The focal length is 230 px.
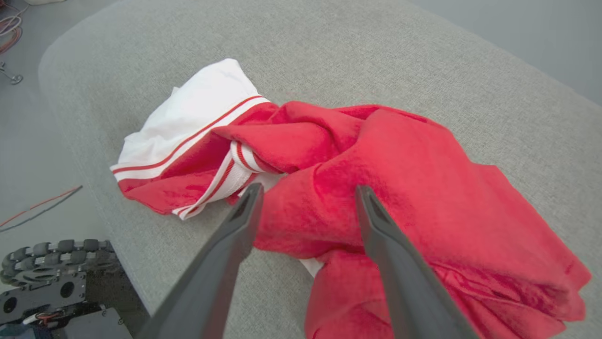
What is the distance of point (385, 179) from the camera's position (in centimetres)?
11.0

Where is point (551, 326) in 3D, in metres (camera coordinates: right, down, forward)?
(0.130, 0.082, 0.110)

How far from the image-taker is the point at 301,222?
0.114 m

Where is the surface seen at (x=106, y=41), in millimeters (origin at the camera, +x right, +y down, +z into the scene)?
(-281, -184, 321)

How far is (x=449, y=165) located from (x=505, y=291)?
0.073 meters

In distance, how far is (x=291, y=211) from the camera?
0.376ft

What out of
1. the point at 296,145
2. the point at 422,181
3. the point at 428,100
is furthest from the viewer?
the point at 428,100

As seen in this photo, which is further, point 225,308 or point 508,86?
point 508,86

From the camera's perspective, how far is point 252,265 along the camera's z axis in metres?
0.182

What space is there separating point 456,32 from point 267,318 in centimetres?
39.0

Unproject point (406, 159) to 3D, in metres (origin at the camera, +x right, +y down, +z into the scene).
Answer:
(0.055, -0.005, 0.119)

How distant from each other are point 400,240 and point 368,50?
0.845 feet

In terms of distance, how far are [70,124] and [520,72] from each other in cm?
54.8

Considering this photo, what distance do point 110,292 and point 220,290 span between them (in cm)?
48.5

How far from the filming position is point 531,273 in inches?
4.44

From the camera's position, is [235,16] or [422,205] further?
[235,16]

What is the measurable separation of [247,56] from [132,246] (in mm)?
234

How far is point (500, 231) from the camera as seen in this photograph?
4.79 inches

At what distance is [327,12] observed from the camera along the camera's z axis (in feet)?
1.010

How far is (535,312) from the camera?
114mm

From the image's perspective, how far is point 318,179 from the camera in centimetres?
11.3

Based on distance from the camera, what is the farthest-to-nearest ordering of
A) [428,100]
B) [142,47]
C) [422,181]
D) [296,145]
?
1. [142,47]
2. [428,100]
3. [296,145]
4. [422,181]

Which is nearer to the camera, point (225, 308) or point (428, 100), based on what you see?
point (225, 308)
